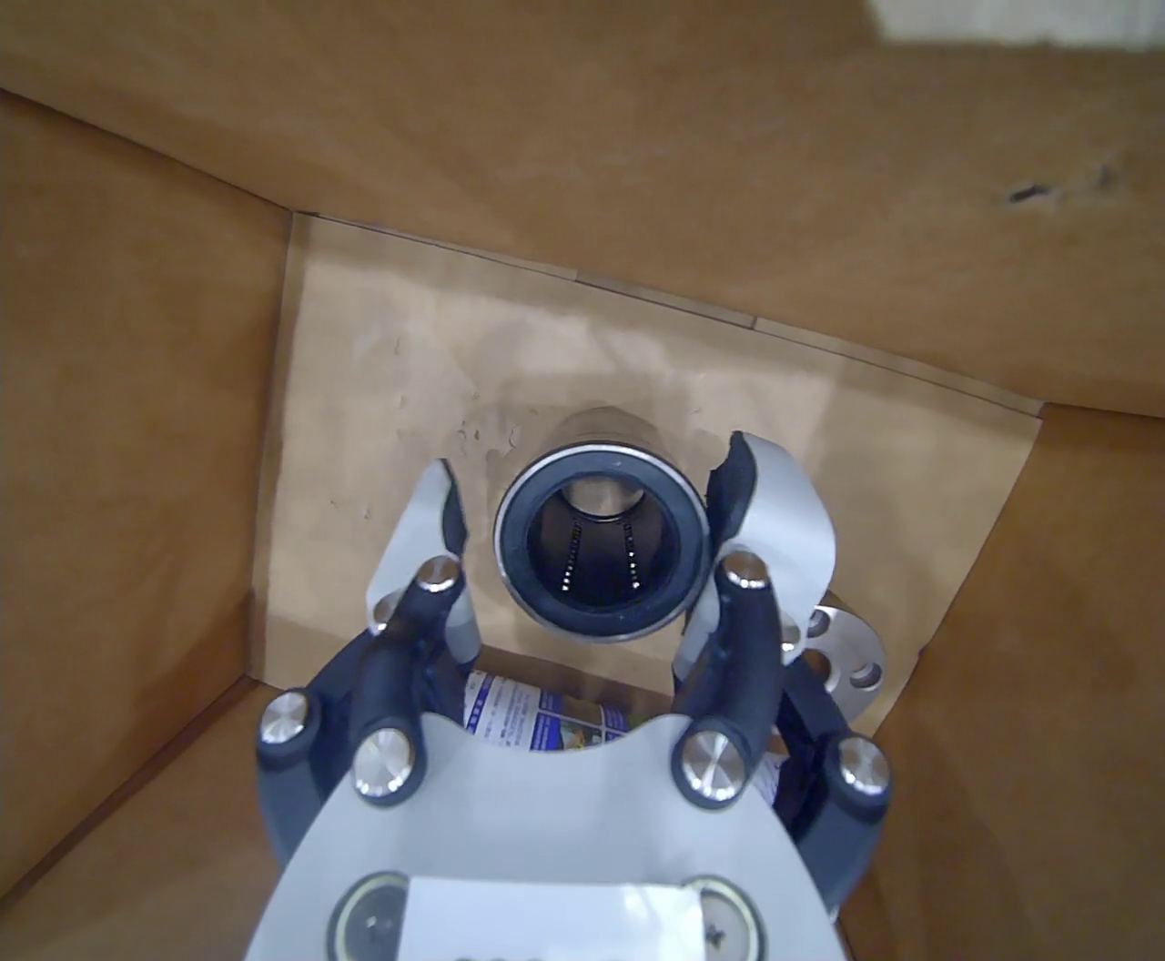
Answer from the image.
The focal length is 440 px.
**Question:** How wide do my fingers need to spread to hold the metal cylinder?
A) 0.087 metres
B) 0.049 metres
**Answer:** B) 0.049 metres

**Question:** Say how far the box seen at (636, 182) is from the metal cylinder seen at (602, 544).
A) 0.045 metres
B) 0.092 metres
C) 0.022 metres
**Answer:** B) 0.092 metres

